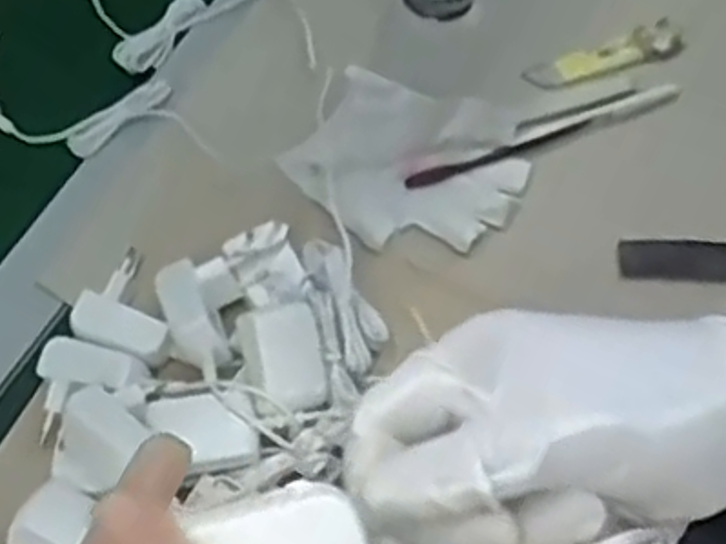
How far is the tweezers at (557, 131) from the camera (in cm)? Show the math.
Opposite edges: (403, 184), (674, 86)
Actual size across the line of sight ~ 17.9 cm
Size in pixels = sqrt((674 - 403)**2 + (184 - 86)**2) = 288 px
Focal length ~ 1080 px
Distance from the camera = focal length * actual size / size in pixels = 1080 * 17.9 / 288 = 67.1 cm
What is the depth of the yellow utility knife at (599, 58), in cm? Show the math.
Opposite edges: (525, 79), (681, 35)
Actual size across the line of sight ~ 10.5 cm
Size in pixels = sqrt((681 - 525)**2 + (79 - 35)**2) = 162 px
Distance from the camera = focal length * actual size / size in pixels = 1080 * 10.5 / 162 = 70.0 cm
